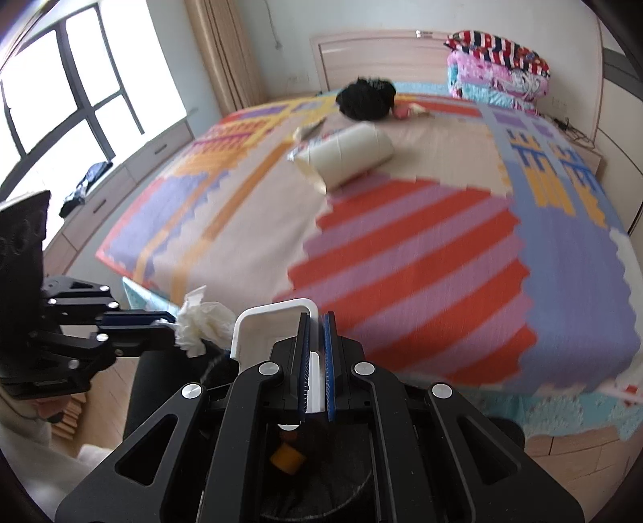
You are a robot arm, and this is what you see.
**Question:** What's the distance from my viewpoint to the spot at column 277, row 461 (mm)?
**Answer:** 283mm from the camera.

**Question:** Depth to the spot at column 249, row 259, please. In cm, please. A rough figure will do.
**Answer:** It's about 21cm away.

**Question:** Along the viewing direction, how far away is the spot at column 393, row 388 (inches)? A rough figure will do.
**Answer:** Its depth is about 3in.

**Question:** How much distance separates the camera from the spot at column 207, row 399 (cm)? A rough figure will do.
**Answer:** I'd estimate 6cm.

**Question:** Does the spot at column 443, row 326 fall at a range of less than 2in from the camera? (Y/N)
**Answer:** N

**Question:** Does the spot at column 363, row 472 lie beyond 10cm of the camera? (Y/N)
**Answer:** Y

